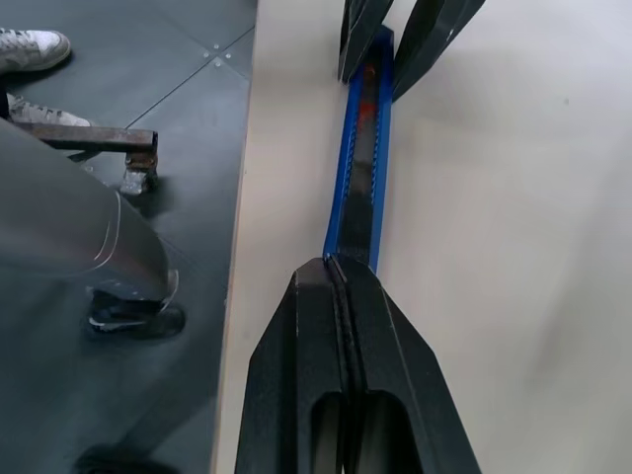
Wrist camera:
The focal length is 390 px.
Q1. How far is the surface at column 59, row 49 from where the picture was taken? Report lengths in mm.
A1. about 891 millimeters

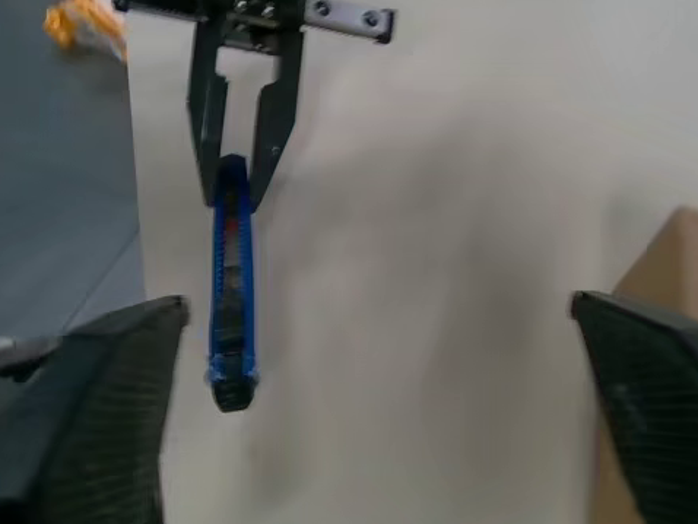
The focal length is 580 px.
Q2. How far is the surface at column 161, row 177 from where the picture was taken? Report lengths in mm.
A2. about 259 millimeters

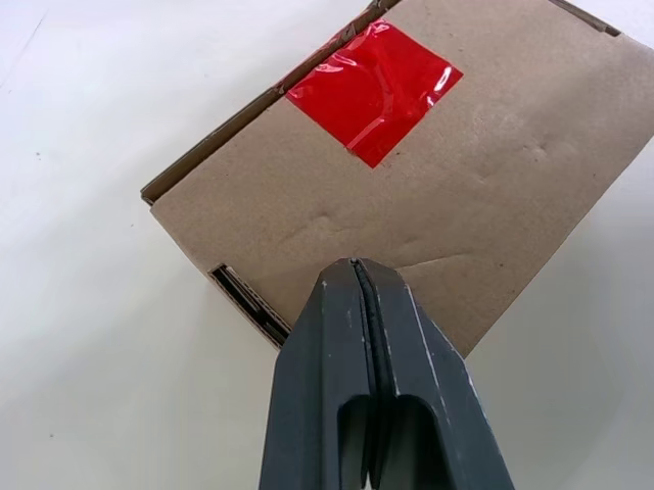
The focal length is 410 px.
Q3. How far is the surface at column 337, row 196 from where the picture was taken? Report lengths in mm.
A3. about 107 millimeters

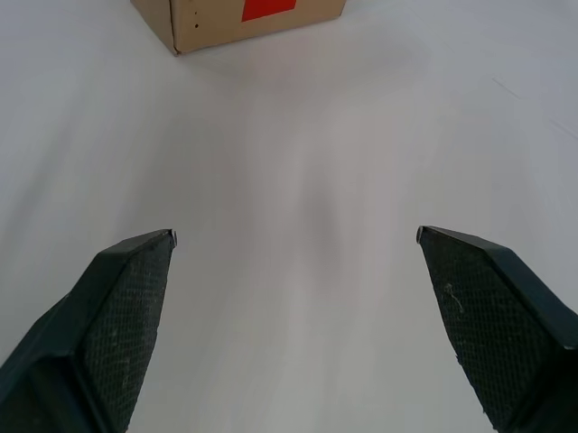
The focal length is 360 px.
Q4. How far is the surface at column 351, row 302 from where the picture was taken? Report lengths in mm.
A4. about 164 millimeters

